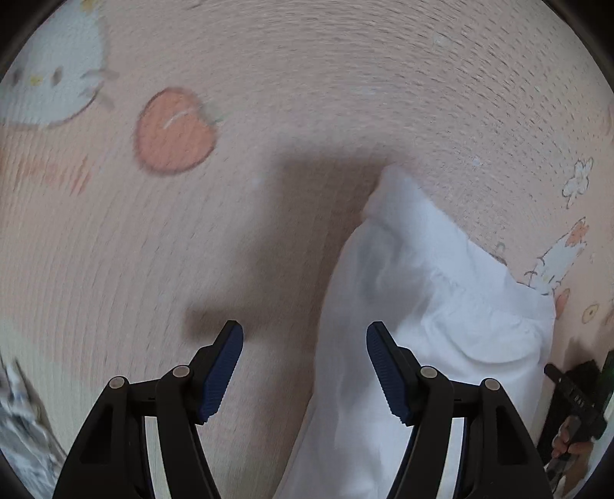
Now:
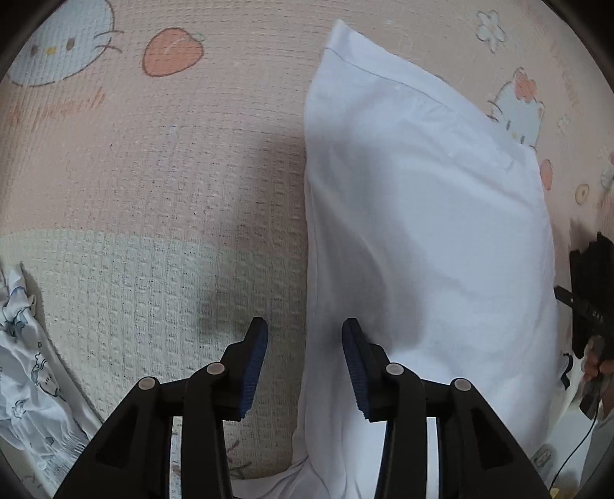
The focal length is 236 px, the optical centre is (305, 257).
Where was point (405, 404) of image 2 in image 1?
on the gripper
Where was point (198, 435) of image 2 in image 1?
on the gripper
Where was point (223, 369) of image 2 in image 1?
on the gripper
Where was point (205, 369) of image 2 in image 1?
on the gripper
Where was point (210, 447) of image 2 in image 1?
on the gripper
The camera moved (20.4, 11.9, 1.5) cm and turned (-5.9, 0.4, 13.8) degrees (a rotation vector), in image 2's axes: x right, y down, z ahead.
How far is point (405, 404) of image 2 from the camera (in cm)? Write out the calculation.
Match in image 1: it moves with the camera, so can't triangulate
Depth: about 5.6 cm
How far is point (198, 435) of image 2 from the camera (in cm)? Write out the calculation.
Match in image 1: it moves with the camera, so can't triangulate
Depth: about 4.2 cm
